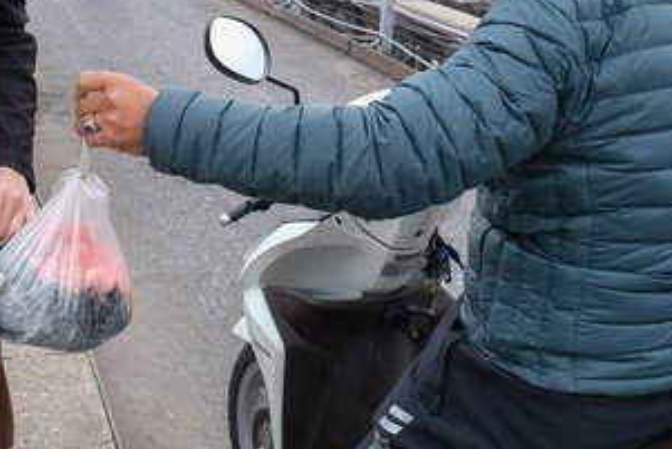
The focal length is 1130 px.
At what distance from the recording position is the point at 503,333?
185cm

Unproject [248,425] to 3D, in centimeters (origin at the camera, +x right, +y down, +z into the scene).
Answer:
(-24, 54, 312)

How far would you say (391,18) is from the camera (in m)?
9.26

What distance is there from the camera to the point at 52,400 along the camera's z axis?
11.9 feet

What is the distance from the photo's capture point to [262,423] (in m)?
3.07

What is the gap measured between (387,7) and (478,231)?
7.50 meters

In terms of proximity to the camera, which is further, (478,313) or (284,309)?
(284,309)

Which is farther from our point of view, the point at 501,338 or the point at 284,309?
the point at 284,309

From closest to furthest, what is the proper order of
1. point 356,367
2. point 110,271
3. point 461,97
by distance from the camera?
point 461,97 < point 110,271 < point 356,367

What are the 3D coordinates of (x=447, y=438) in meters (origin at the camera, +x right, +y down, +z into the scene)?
(0.18, 0.34, 1.90)

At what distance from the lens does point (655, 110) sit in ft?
5.48

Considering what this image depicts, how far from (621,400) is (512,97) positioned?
54 cm

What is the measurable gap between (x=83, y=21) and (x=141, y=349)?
25.1 ft

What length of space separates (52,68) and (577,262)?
804cm

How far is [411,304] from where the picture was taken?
2.58 metres

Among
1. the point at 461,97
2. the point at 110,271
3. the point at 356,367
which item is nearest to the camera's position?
the point at 461,97

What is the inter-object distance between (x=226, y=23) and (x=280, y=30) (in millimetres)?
8867

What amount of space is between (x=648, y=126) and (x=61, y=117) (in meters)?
6.29

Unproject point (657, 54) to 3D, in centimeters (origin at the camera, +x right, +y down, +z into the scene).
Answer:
(46, -25, 167)

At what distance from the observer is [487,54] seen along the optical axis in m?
1.59

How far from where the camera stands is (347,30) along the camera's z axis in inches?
435

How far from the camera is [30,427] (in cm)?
347

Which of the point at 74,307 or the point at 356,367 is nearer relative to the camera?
the point at 74,307
